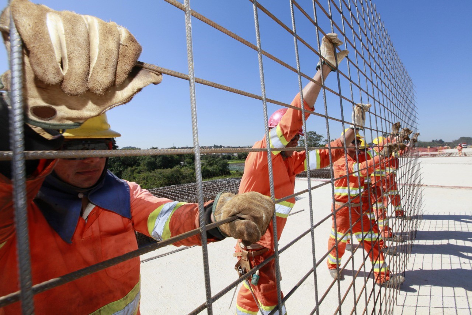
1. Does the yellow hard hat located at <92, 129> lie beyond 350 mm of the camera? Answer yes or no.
yes
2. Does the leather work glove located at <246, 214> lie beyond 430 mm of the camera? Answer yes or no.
yes
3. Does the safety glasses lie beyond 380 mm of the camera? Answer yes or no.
yes
